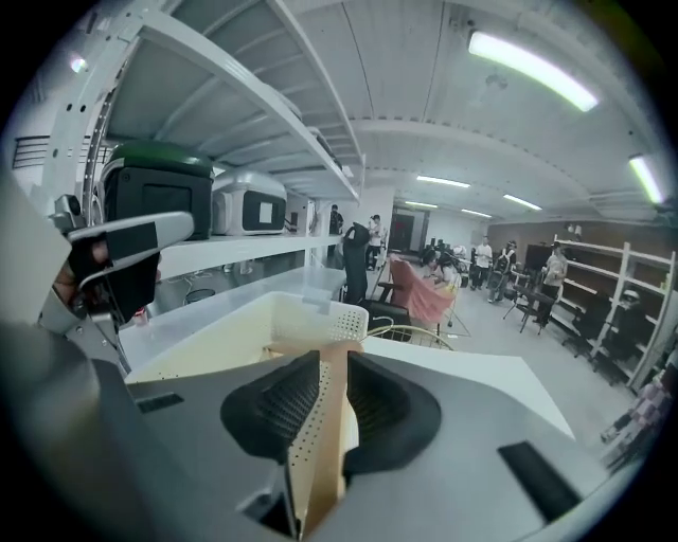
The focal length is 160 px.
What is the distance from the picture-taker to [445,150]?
214.9cm

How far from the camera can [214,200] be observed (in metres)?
0.446

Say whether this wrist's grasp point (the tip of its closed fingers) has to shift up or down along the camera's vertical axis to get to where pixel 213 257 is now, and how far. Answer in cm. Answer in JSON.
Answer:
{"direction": "up", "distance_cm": 8.7}

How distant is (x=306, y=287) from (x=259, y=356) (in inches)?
35.38

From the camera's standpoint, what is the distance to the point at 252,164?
2.549 feet

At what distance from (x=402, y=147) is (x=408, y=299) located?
2.862m

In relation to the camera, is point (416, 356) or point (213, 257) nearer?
point (213, 257)

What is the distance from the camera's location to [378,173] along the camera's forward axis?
3.765 metres

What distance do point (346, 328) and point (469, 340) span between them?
7.185ft

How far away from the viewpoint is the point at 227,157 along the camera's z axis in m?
0.636

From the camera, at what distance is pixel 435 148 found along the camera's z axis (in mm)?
2182

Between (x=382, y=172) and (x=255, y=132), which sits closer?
(x=255, y=132)

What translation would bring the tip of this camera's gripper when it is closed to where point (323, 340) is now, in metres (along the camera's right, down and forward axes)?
(-0.021, 0.106, 0.264)

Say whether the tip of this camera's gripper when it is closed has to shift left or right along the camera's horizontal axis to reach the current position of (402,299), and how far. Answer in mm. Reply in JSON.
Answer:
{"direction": "right", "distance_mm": 713}

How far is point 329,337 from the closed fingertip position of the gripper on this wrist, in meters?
0.277

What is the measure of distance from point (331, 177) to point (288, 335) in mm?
944

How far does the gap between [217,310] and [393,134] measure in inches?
130.27

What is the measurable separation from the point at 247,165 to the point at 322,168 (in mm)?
461

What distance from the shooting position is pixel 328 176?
2.954ft

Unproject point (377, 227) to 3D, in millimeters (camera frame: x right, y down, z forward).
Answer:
(1198, -1341, 4336)

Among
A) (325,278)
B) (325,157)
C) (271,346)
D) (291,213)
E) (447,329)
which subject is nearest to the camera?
(271,346)

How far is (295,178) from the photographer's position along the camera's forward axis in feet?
3.307

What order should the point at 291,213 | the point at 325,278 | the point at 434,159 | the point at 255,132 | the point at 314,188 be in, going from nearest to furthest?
1. the point at 255,132
2. the point at 314,188
3. the point at 325,278
4. the point at 434,159
5. the point at 291,213

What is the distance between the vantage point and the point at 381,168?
356.1 cm

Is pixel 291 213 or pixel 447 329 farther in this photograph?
pixel 291 213

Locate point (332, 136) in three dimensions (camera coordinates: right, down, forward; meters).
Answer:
(-0.024, -1.086, 1.024)

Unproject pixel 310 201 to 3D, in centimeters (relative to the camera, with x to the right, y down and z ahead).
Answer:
(-29.9, -90.0, 186.2)
